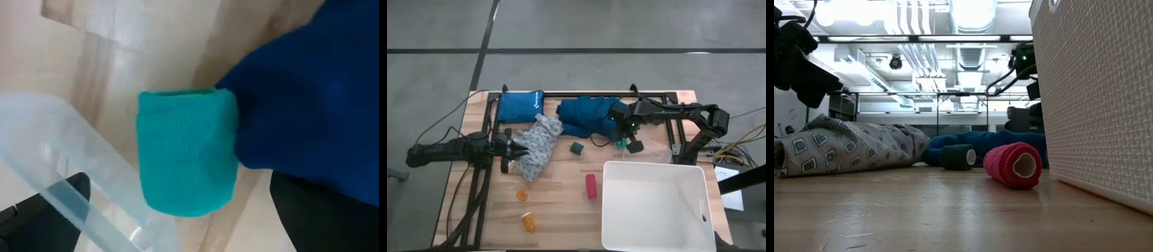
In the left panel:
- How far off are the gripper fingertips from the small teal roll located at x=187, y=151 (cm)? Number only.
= 1.5
